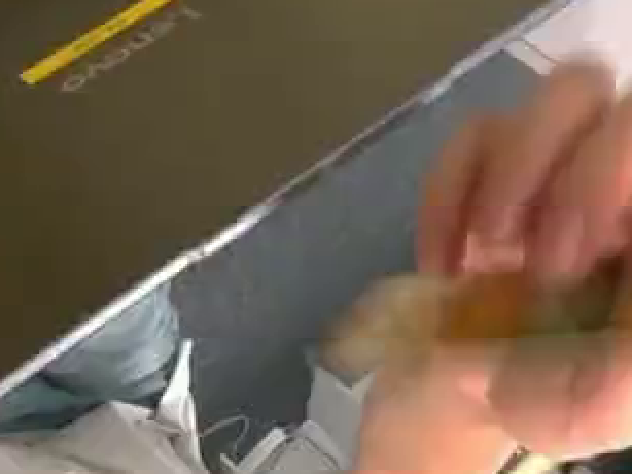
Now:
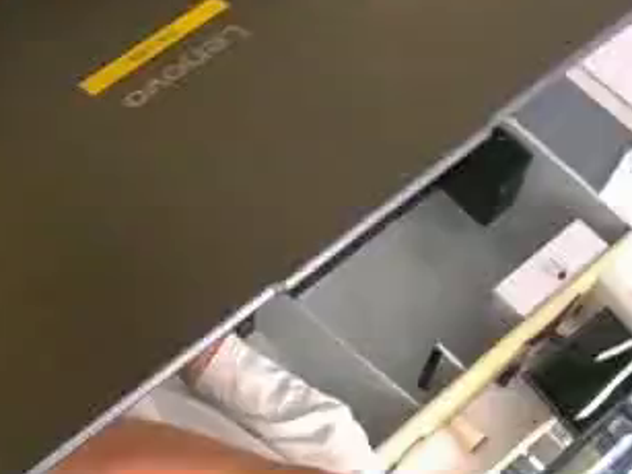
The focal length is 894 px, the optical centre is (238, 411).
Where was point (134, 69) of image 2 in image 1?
[77, 57]
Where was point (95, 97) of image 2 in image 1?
[34, 87]
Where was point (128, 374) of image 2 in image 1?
[15, 350]
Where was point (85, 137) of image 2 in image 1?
[17, 122]
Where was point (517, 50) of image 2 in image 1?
[488, 1]
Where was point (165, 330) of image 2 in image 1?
[64, 303]
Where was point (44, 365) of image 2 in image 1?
out of view
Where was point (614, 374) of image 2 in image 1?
out of view
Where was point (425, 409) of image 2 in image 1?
out of view
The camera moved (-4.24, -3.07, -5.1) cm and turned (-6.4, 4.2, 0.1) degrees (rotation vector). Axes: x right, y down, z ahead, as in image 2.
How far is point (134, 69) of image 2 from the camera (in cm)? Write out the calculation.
Match in image 1: (77, 57)
Lens distortion: small
Without the rotation = (77, 57) rotated by (6.4, -4.2, -0.1) degrees = (-3, -71)
Parallax in y = -71 - 69 = -140 px
Pixels from centre = -71 - 411 = -482 px
Depth = (focal length · move down - pixels from centre · move ahead) / parallax = (894 · (-3.07) - (-482) · (-5.1)) / (-140) = (-2744.58 - 2458.2) / (-140) = -5202.78 / (-140) = 37.2 cm
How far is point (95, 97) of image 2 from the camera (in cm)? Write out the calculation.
Match in image 1: (34, 87)
Lens distortion: small
Without the rotation = (34, 87) rotated by (6.4, -4.2, -0.1) degrees = (-49, -39)
Parallax in x = -49 - 95 = -144 px
Pixels from centre = -49 - 238 = -287 px
Depth = (focal length · move right - pixels from centre · move ahead) / parallax = (894 · (-4.24) - (-287) · (-5.1)) / (-144) = (-3790.56 - 1463.7) / (-144) = -5254.26 / (-144) = 36.5 cm
